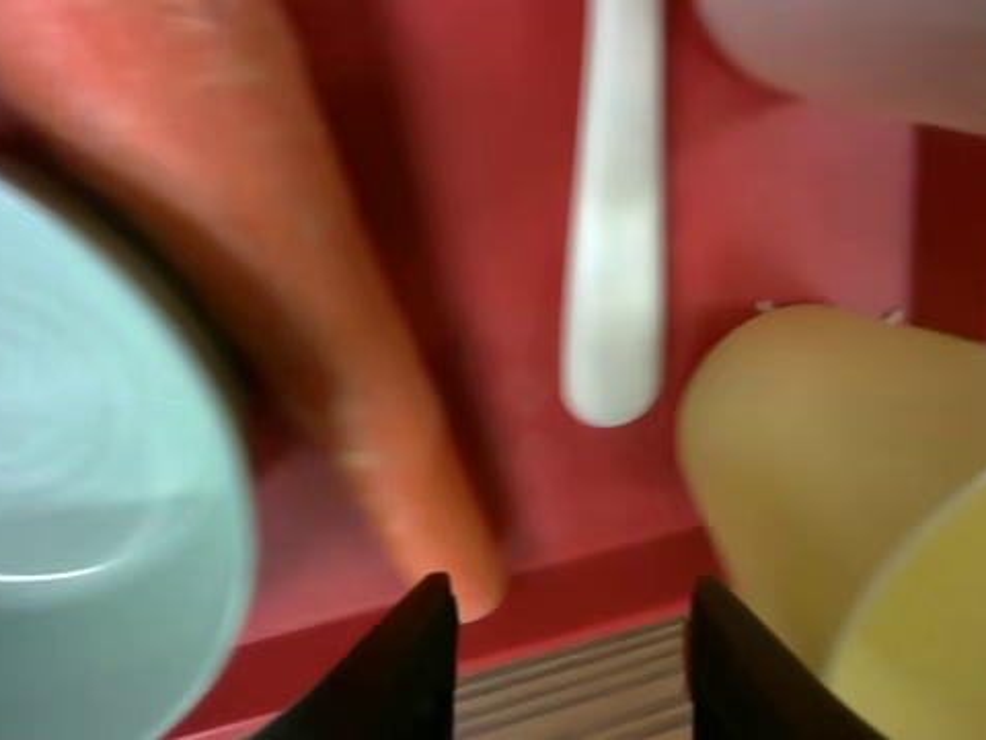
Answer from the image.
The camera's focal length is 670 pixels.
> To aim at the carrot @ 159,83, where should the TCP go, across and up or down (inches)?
left 2.1 in, up 2.7 in
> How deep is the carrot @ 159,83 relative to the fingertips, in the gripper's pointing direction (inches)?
0.9 in
